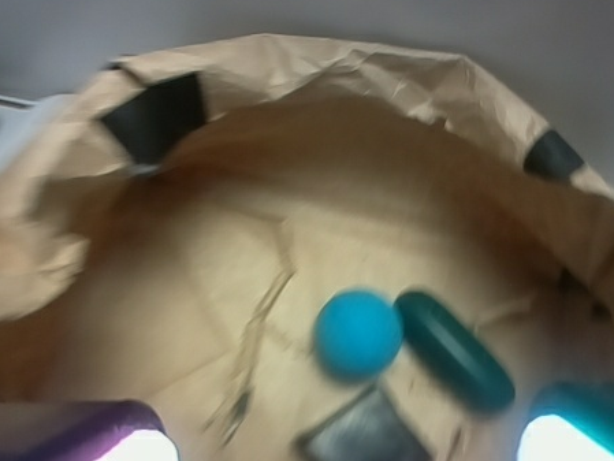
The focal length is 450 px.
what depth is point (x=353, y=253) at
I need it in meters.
0.248
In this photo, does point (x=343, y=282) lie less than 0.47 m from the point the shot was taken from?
yes
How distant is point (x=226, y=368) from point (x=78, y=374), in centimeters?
7.2
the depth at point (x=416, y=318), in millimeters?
218
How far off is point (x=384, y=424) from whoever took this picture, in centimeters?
19.9
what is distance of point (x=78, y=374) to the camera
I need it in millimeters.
215
